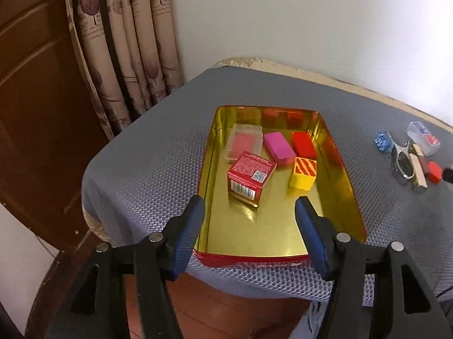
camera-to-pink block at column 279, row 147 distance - 12 inches
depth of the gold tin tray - 9 inches
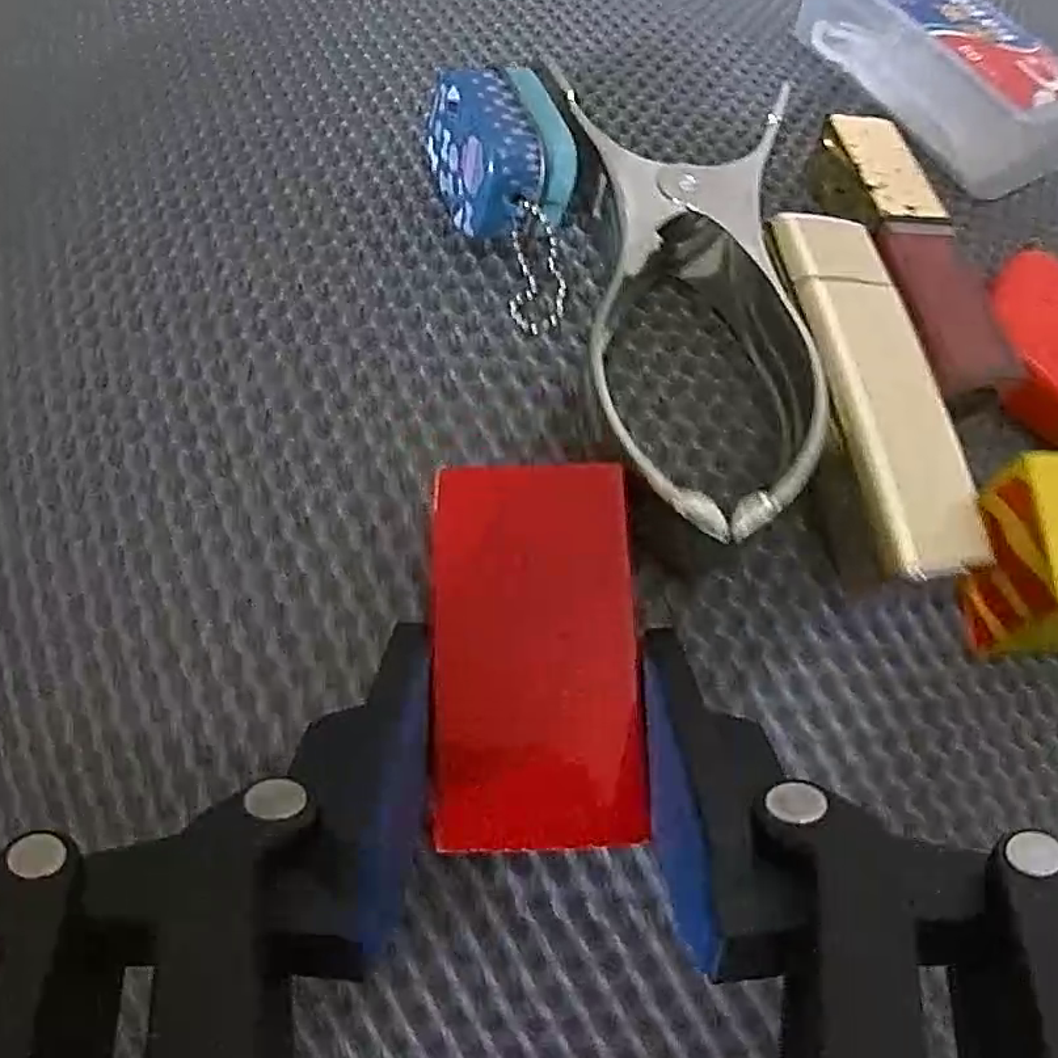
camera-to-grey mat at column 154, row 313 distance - 6 inches
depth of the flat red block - 5 inches
